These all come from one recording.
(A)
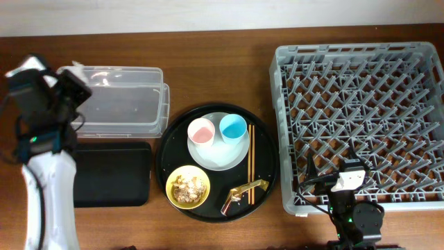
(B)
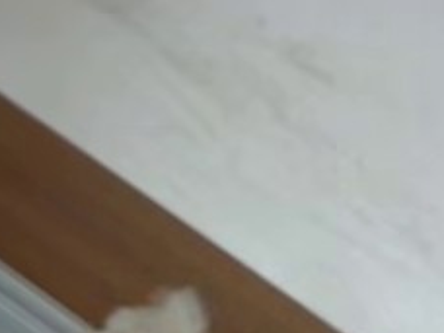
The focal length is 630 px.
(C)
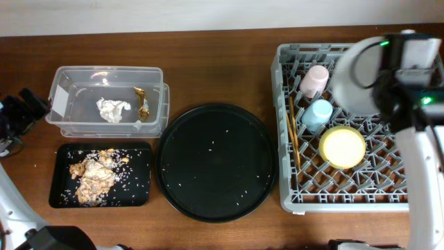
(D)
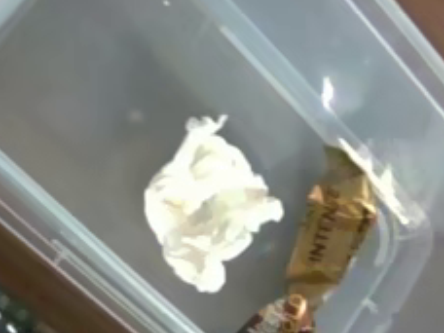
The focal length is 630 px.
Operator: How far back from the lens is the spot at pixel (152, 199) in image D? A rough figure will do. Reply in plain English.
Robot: I'd say 0.34 m.
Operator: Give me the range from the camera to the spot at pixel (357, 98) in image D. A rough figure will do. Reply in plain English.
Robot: It's 0.41 m away.
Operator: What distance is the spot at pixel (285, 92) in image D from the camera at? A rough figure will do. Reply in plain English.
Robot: 0.43 m from the camera.
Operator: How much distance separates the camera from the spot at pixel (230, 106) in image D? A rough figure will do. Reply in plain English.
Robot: About 0.41 m.
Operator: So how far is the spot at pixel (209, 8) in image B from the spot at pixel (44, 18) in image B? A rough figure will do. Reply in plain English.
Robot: It comes to 0.12 m.
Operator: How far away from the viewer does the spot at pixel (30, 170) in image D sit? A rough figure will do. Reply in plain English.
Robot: It's roughly 0.34 m from the lens.
